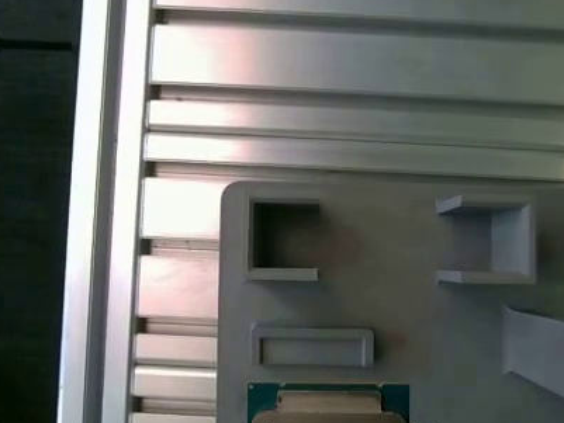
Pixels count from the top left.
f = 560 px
> Give me the depth of the slatted table at (408,48). Use a full sentence.
The range from the camera to the slatted table at (408,48) is 29.0 cm.
> In terms of depth, which comes first from the camera: the grey tray at (438,354) or point (18,176)? Use a full sentence.
Between the grey tray at (438,354) and point (18,176), the lens is nearest to the grey tray at (438,354).
> I'm trying to figure out if point (480,21) or point (26,397) is closer to the camera. Which? Use a full sentence.
Between point (480,21) and point (26,397), the one that comes first in depth is point (480,21).
> how far away is point (269,27) from the camera in this shot
Tell me briefly.
The camera's distance to point (269,27) comes out to 29.4 cm.
> If you measured straight from the grey tray at (438,354) to point (314,325) with a ruler, what would you get? Use a full sentence.
As the crow flies, the grey tray at (438,354) to point (314,325) is 6.3 cm.
> So how far is the slatted table at (408,48) from point (480,21)? Use a full sentence.
The distance from the slatted table at (408,48) to point (480,21) is 4.0 cm.
